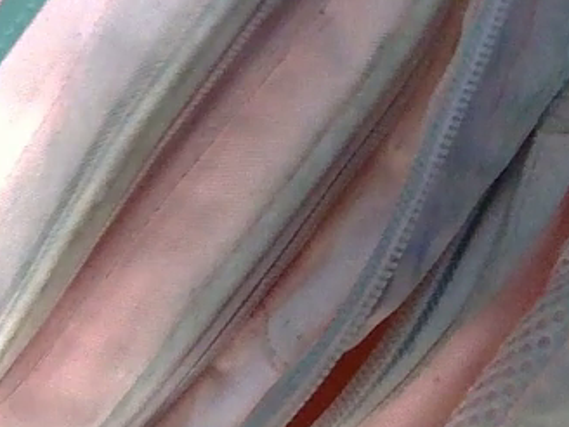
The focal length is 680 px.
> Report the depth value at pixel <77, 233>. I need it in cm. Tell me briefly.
The camera's distance to pixel <77, 233> comes out to 14.5cm.
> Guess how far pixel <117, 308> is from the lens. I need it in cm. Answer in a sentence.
Relative to the camera, pixel <117, 308> sits at a depth of 15.2cm.
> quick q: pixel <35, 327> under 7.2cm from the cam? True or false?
false
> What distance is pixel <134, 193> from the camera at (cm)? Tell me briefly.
In this image, the depth of pixel <134, 193> is roughly 14.8cm.
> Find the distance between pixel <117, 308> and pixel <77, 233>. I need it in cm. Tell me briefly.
Going straight from pixel <117, 308> to pixel <77, 233> covers 2.0cm.
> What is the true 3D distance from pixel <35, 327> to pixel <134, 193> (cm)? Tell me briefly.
Measured in 3D, the distance from pixel <35, 327> to pixel <134, 193> is 3.9cm.
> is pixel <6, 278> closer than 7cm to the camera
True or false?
false
